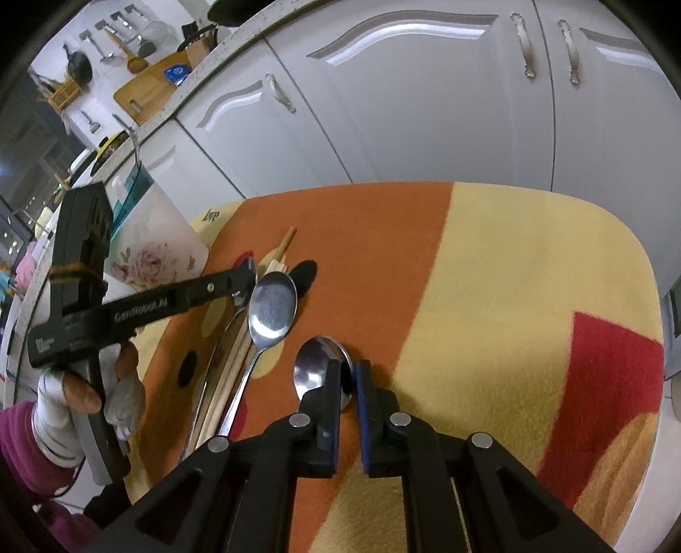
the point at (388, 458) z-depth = 6.8 cm
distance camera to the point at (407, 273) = 15.0 cm
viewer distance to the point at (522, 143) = 29.6 cm
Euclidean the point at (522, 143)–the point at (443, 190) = 31.1 cm
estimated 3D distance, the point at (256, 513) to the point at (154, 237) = 26.0 cm
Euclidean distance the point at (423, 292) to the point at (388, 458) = 9.4 cm
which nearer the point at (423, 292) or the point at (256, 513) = The point at (256, 513)
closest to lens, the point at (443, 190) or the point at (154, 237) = The point at (443, 190)
